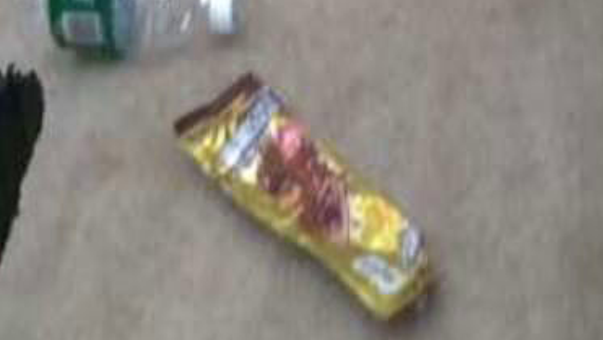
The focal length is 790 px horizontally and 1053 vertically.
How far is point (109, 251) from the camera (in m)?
0.530
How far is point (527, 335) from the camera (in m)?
0.445
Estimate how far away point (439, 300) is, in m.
0.468
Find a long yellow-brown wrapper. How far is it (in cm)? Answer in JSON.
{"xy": [242, 137], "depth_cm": 55.0}
